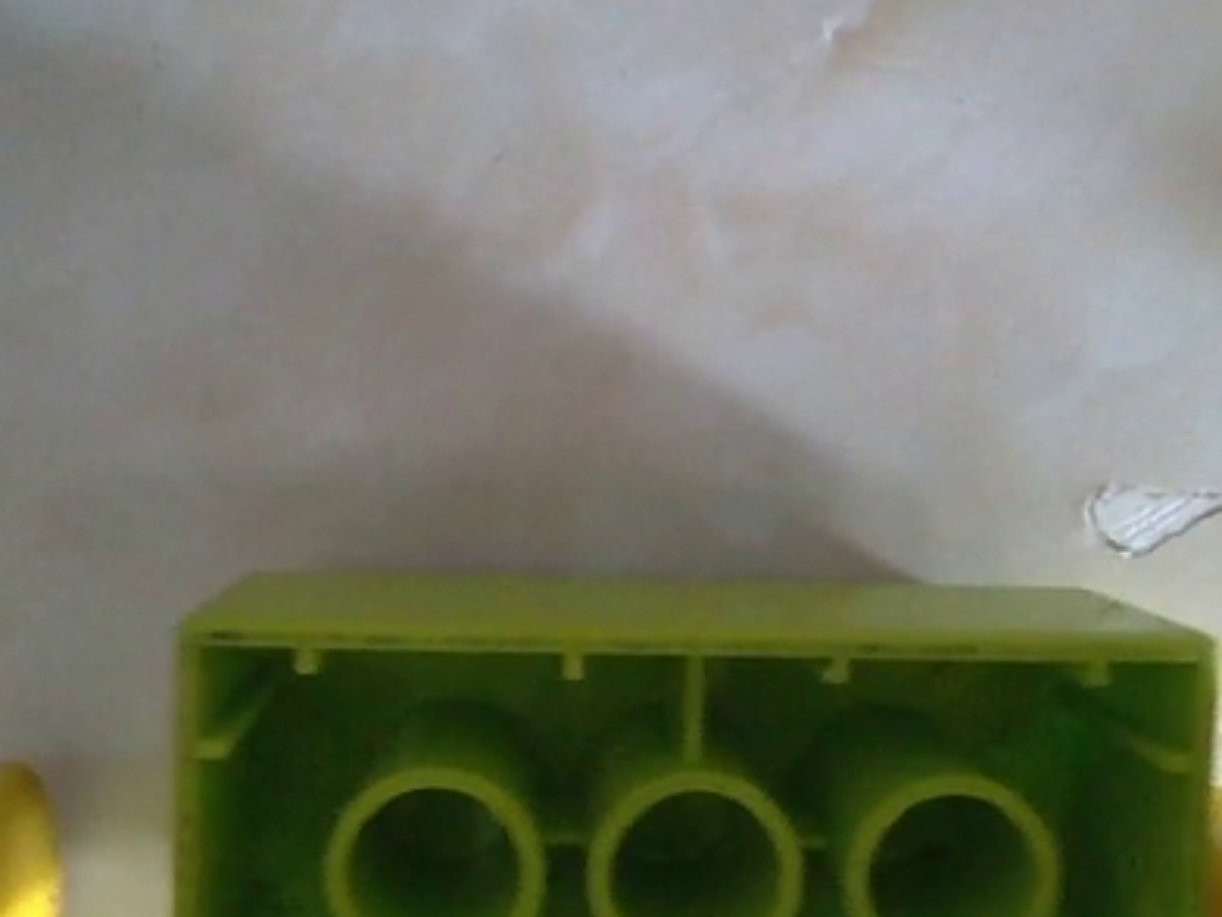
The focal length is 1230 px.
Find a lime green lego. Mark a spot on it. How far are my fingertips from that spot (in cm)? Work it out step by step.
Where the fingertips would meet: at (572, 835), depth ≈ 9.4 cm
Lime green lego: at (509, 890), depth ≈ 7.7 cm
Forward = object depth - fingertip depth = 7.7 - 9.4 = -1.7 cm
Right of the fingertips ≈ -0.4 cm
Down from the fingertips ≈ -0.2 cm
Straight-line distance = √(forward² + right² + down²) = √((-1.7)² + (-0.4)² + (-0.2)²) = 1.8 cm
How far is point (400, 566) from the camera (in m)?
0.10
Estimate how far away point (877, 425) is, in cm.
9.7
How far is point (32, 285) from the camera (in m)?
0.10
